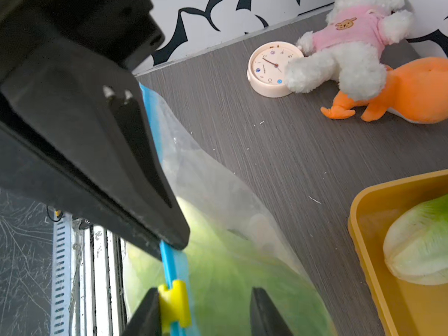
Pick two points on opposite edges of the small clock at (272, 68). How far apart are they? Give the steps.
Physical size ≈ 13.3 cm
Edges: (263, 96), (281, 41)
Size in pixels = √((281 − 263)² + (96 − 41)²) = 58 px
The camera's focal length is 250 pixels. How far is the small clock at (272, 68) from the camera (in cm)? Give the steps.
Distance = focal length × physical size ÷ size in pixels = 250 × 13.3 ÷ 58 = 57.3 cm
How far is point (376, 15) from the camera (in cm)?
49.4
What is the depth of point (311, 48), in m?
0.560
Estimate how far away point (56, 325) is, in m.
0.450
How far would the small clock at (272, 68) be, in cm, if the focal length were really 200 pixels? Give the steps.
Distance = focal length × physical size ÷ size in pixels = 200 × 13.3 ÷ 58 = 45.9 cm
